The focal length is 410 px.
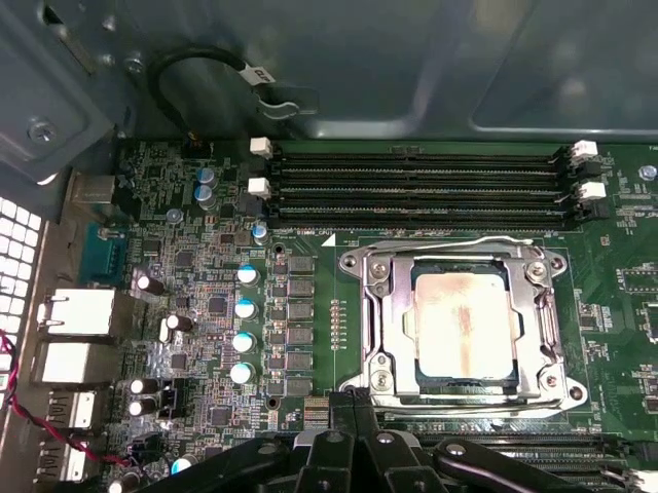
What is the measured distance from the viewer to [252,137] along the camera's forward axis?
20.0 cm

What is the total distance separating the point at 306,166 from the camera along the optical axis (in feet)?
0.64

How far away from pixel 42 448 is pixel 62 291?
5.8cm

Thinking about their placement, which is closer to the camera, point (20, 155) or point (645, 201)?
point (20, 155)

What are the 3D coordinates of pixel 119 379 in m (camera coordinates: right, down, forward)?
(-0.087, 0.054, 0.169)

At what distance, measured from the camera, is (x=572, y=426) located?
0.541ft

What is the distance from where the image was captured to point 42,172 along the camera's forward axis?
14.3cm

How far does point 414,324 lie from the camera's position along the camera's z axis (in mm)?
170

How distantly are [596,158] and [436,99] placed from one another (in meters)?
0.09

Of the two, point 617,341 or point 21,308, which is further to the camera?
point 617,341

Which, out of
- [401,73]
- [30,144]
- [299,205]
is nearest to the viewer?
[30,144]

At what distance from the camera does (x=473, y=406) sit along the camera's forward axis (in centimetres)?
16.5

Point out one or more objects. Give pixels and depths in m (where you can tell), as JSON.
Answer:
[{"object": "thin wire lever", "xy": [442, 243]}, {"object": "grey metal cpu cover", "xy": [386, 319], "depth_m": 0.172}]

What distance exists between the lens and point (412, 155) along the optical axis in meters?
0.19

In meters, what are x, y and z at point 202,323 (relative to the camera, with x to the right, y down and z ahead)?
(-0.054, 0.031, 0.177)

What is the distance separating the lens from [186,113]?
0.594 feet

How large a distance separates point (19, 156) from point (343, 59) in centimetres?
11.7

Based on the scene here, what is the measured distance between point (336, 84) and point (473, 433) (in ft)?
0.50
